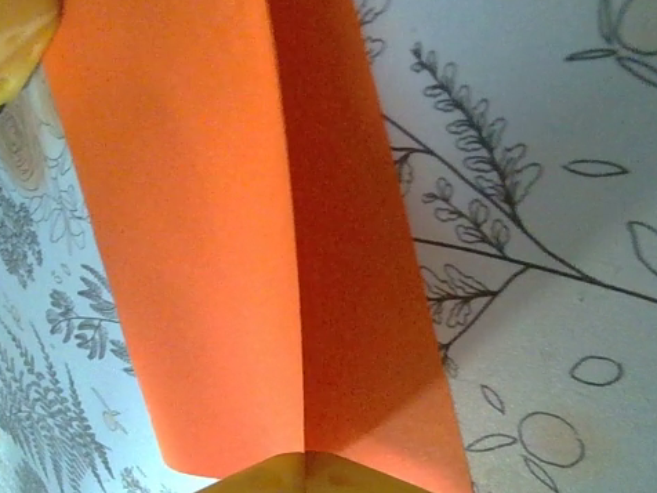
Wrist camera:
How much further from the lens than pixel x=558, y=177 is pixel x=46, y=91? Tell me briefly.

3.1 in behind.

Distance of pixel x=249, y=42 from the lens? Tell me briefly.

About 3.6 in.

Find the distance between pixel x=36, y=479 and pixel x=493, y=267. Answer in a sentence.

It comes to 12.2 in.

